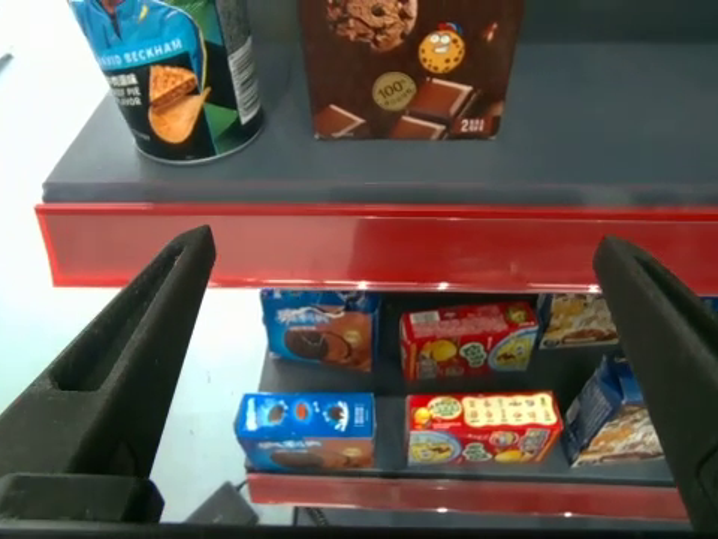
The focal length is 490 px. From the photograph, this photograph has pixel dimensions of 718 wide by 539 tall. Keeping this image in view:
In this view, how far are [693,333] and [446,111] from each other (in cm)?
15.1

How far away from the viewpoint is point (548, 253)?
208mm

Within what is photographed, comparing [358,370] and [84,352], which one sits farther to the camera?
[358,370]

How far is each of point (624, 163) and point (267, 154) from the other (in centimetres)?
15.7

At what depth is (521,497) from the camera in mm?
501

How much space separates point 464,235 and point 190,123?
12.6cm

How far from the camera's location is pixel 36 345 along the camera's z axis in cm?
126.0

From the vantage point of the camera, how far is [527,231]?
204 mm

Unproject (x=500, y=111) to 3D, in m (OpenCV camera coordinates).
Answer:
(0.062, -0.069, 0.216)

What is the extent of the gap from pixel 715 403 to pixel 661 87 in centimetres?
22.8

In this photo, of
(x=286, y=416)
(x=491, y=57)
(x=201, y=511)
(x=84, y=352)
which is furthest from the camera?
(x=201, y=511)

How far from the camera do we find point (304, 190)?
0.21 meters

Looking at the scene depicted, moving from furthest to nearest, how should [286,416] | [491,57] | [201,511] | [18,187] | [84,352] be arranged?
[18,187]
[201,511]
[286,416]
[491,57]
[84,352]

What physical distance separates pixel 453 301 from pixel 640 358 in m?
0.45

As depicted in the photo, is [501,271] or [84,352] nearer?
[84,352]

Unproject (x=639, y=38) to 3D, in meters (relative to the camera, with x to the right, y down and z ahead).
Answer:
(0.164, -0.135, 0.283)

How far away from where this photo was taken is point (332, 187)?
20.8 cm

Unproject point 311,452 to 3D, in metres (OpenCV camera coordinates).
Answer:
(-0.045, 0.177, 0.472)

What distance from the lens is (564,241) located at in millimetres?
206

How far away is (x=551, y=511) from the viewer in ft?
1.67

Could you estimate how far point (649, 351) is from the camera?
10.0 cm

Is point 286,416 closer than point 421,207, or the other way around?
point 421,207

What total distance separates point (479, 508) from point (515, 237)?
0.41m
